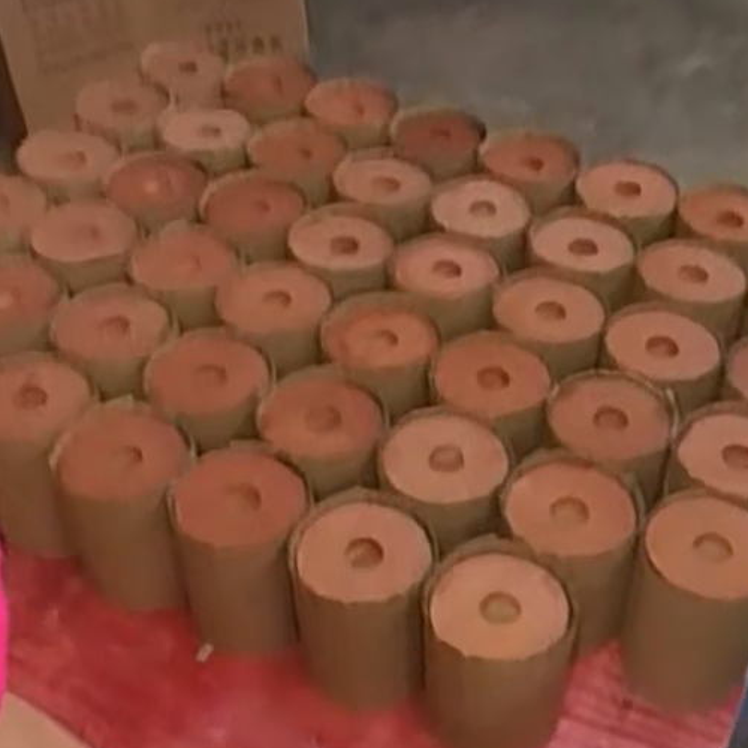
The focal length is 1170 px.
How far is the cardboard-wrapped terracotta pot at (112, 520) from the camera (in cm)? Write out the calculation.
Opposite edges: (126, 402), (126, 609)
Physical size: about 13.4 cm
Apparent size = 609 - 402 = 207 px
Depth = focal length * physical size / apparent size = 1170 * 13.4 / 207 = 75.7 cm
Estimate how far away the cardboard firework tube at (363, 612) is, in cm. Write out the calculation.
Opposite edges: (361, 491), (361, 707)
Physical size: about 13.2 cm
Apparent size = 707 - 491 = 216 px
Depth = focal length * physical size / apparent size = 1170 * 13.2 / 216 = 71.5 cm
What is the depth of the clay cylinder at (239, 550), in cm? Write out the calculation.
Opposite edges: (239, 447), (239, 653)
Physical size: about 13.1 cm
Apparent size = 653 - 447 = 206 px
Depth = focal length * physical size / apparent size = 1170 * 13.1 / 206 = 74.4 cm
